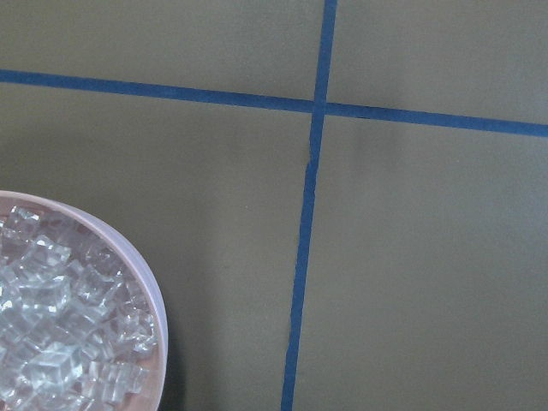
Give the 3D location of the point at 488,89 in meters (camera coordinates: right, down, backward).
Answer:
(0.174, -0.094, -0.323)

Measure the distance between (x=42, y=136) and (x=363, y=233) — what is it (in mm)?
275

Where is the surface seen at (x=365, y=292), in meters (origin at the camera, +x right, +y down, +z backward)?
(0.076, 0.075, -0.336)

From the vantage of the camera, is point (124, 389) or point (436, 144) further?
point (436, 144)

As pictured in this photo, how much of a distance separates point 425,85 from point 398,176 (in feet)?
0.253

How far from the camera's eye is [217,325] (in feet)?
1.104

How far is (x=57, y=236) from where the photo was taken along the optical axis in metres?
0.279

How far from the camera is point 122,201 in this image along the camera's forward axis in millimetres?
327

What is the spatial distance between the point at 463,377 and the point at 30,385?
0.343 meters

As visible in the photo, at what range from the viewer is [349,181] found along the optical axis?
32.8 centimetres

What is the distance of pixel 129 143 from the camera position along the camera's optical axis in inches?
12.72

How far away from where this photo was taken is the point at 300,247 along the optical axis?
0.332 metres

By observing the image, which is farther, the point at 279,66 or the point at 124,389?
the point at 279,66

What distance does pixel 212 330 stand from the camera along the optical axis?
0.337m

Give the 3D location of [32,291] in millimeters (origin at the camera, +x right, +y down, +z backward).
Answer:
(-165, 60, -269)

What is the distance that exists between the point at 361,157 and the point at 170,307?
204mm

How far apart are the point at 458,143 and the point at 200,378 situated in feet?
0.966

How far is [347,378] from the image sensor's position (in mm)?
342

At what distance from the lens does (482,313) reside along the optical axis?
339 mm

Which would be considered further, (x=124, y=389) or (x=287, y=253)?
(x=287, y=253)

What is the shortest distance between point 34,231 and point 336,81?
0.253m
